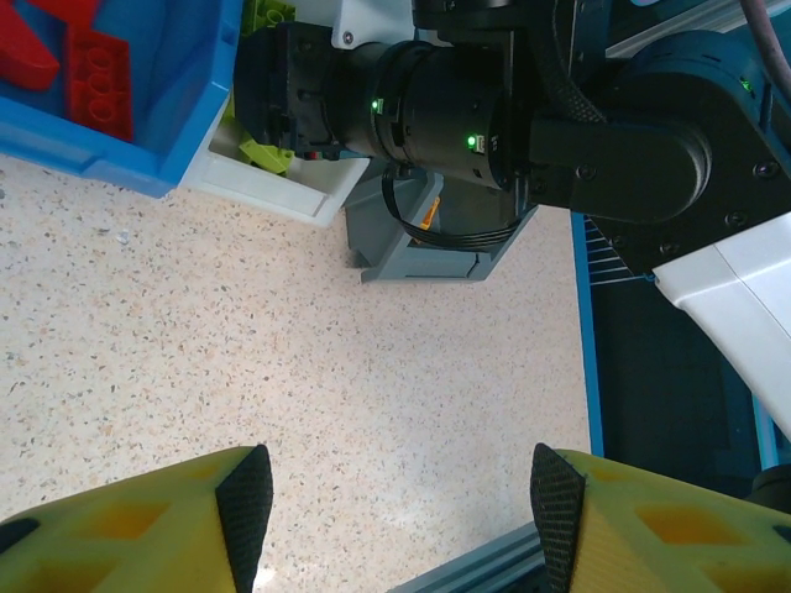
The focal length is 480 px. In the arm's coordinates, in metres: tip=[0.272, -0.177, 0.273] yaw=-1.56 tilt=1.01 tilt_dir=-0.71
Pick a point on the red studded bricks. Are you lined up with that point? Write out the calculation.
Red studded bricks: at (100, 80)
Where the gripper would land if lowered vertically: (71, 421)
Gap right in the picture: about -0.018 m (as if seen from straight overhead; perspective puts the point's pixel right of the landing spot)
Gap up in the picture: about 0.198 m
Picture right, in the arm's axes = (cos(yaw), sin(yaw)) = (cos(-1.56), sin(-1.56)) = (0.011, -1.000)
Picture up, in the arm's axes = (-sin(yaw), cos(yaw)) = (1.000, 0.011)
Move = gap right * picture right + gap up * picture up = -0.018 * (0.011, -1.000) + 0.198 * (1.000, 0.011) = (0.198, 0.020) m
Goal = tip + move = (0.272, -0.177) + (0.198, 0.020) = (0.470, -0.157) m
Length of the move = sqrt(0.198^2 + 0.020^2) = 0.199 m
Lined up (within 0.02 m)? 0.199 >= 0.02, so no
